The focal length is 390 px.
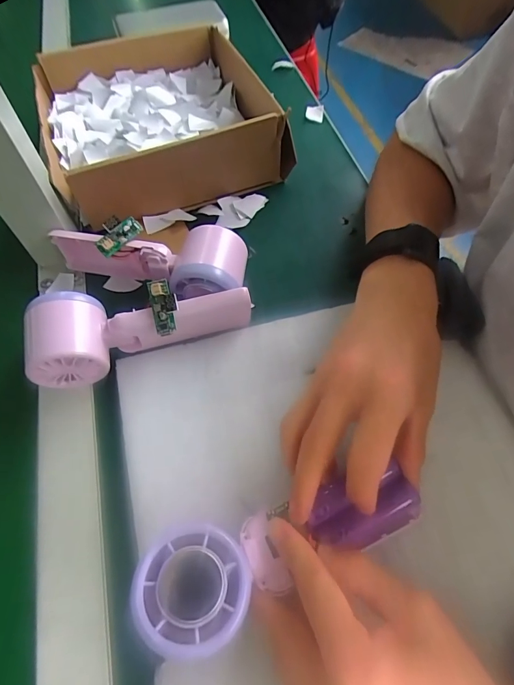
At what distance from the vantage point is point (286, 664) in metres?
0.18

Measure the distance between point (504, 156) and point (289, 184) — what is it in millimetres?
205

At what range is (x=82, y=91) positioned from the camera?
0.42 m

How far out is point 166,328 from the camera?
278 mm

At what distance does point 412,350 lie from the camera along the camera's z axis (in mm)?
205

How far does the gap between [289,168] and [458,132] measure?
0.547 feet

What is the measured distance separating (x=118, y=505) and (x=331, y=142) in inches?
16.84

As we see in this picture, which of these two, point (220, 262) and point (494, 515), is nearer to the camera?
point (494, 515)

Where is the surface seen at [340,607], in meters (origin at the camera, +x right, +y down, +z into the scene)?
(0.037, 0.118, 0.172)

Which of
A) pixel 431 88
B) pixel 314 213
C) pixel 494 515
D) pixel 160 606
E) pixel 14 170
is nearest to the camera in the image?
pixel 160 606

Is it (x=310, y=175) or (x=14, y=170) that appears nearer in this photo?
(x=14, y=170)

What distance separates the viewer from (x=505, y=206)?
0.27 meters

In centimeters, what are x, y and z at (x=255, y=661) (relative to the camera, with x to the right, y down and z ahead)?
(-0.1, 17.6, 21.4)

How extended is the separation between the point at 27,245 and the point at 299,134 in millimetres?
315

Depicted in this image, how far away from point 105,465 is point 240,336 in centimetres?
13.7

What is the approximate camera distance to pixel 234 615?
179 mm

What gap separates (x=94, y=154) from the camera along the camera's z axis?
369 mm

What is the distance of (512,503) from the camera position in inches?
9.45

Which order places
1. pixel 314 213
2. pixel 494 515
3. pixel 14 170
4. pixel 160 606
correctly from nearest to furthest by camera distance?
pixel 160 606 < pixel 494 515 < pixel 14 170 < pixel 314 213

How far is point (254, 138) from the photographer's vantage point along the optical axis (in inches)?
14.17

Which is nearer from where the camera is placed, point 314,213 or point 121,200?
point 121,200

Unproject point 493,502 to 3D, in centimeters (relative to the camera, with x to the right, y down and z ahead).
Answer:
(14.7, 10.0, 24.2)

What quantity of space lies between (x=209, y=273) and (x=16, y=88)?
1.236ft
